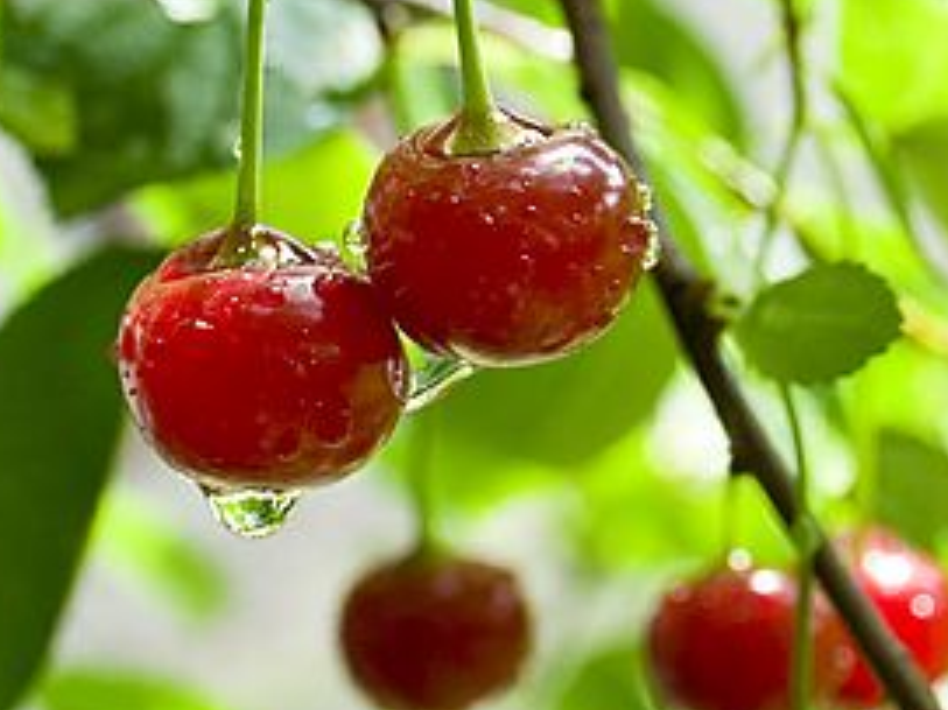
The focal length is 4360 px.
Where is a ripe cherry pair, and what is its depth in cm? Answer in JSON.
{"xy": [334, 327], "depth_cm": 32.8}
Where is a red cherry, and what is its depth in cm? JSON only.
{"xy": [505, 239], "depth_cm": 32.2}
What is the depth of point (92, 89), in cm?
44.4
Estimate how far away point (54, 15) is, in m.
0.449
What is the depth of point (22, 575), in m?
0.456
